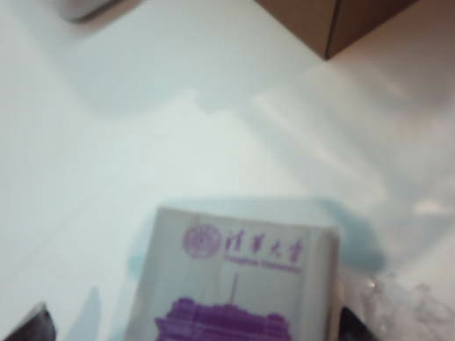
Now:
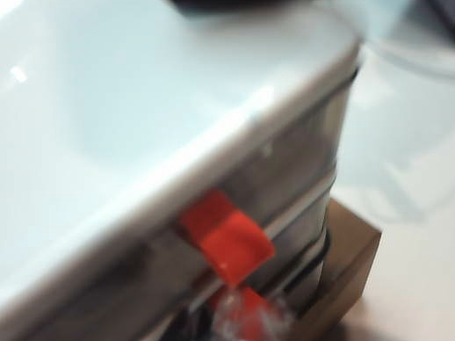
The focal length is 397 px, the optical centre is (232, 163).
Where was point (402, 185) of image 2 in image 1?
out of view
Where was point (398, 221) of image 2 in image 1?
out of view
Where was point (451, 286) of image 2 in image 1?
out of view
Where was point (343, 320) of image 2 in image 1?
out of view
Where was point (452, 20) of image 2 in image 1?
out of view
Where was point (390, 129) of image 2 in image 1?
out of view
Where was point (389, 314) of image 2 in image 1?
out of view
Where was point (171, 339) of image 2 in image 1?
on the gripper
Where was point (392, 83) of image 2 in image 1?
out of view
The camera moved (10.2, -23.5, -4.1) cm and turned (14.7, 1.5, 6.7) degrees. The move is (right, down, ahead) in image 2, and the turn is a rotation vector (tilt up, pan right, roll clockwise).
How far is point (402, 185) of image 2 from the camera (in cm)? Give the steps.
In image 1: out of view, so can't triangulate
Depth by eye ~ 37.9 cm
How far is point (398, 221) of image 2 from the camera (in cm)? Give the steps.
In image 1: out of view, so can't triangulate
Depth by eye ~ 35.4 cm
